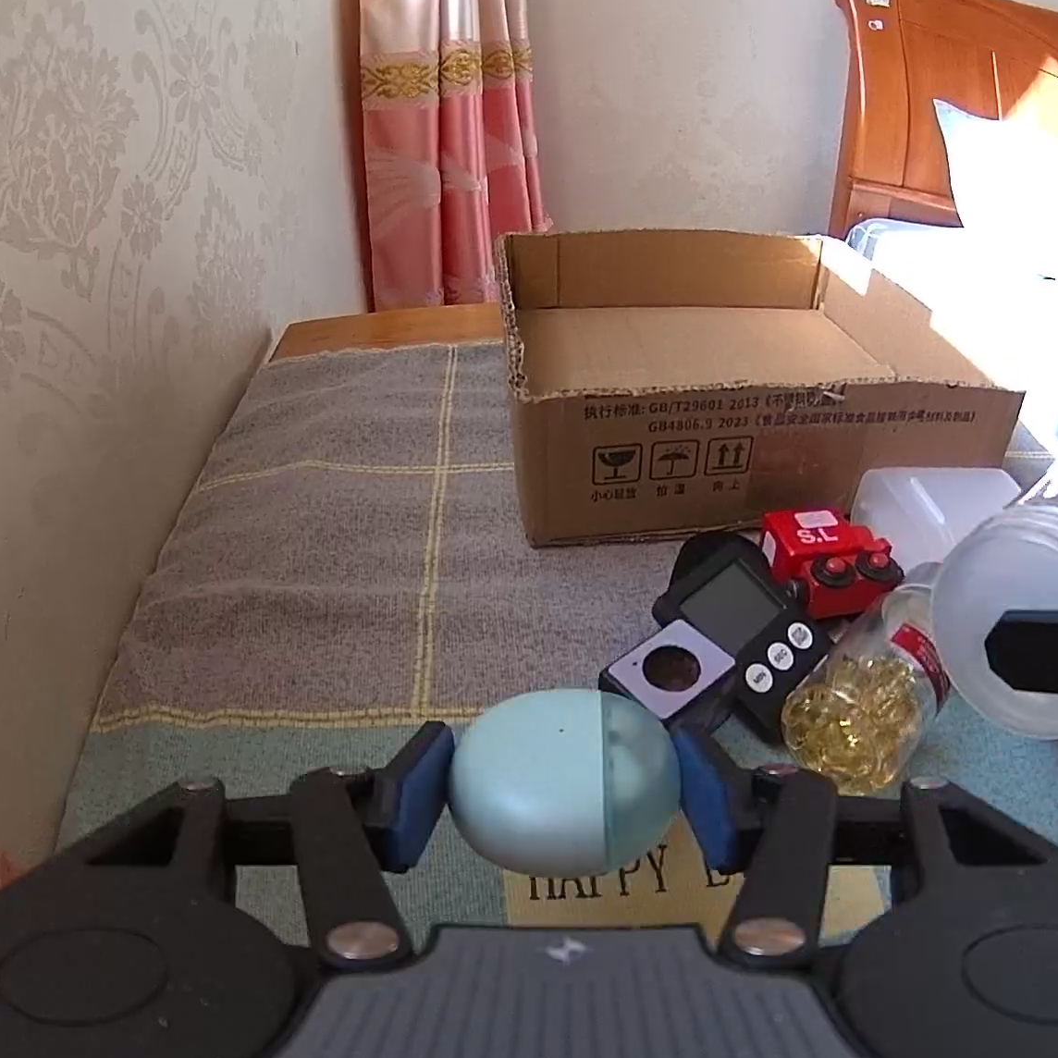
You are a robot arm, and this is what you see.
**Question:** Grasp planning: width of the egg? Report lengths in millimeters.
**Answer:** approximately 47 mm

